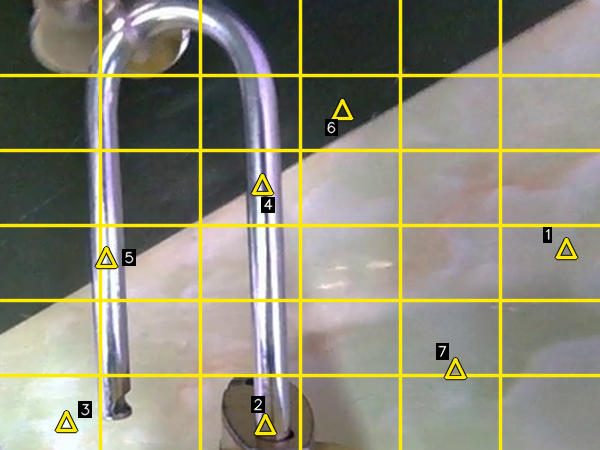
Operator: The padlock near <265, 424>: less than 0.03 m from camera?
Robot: nope
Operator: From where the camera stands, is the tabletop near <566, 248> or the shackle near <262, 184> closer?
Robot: the shackle
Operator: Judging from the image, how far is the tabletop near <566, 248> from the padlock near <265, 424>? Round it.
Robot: 0.06 m
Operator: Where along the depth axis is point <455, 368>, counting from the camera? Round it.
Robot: 0.10 m
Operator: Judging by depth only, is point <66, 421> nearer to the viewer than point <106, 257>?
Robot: nope
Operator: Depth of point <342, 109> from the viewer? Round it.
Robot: 0.12 m
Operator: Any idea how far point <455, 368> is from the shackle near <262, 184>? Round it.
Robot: 0.05 m
